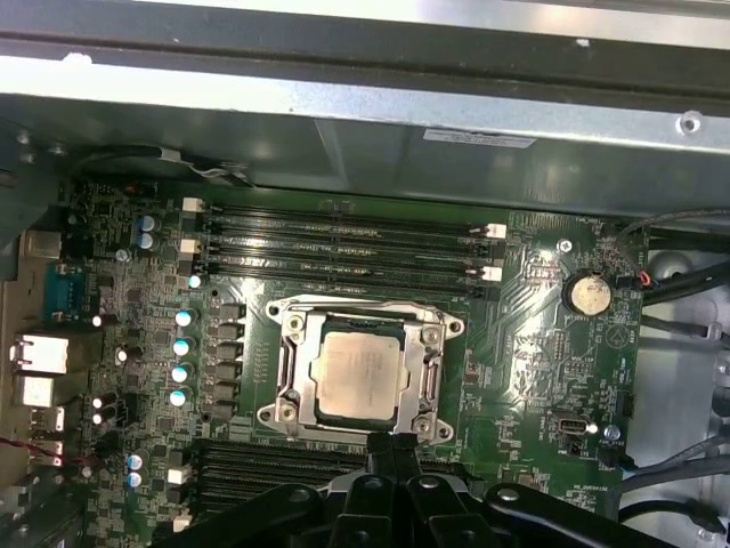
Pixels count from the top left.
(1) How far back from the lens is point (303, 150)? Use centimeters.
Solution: 16.0cm.
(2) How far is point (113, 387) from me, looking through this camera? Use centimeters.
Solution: 23.9cm.
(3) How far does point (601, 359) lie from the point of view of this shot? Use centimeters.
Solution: 23.4cm.
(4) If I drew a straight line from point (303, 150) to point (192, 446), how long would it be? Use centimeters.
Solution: 16.7cm.
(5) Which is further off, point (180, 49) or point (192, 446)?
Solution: Point (192, 446).
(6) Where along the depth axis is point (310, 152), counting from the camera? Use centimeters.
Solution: 16.2cm.
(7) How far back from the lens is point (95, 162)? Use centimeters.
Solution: 18.9cm.
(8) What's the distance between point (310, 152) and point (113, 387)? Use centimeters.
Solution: 17.2cm.
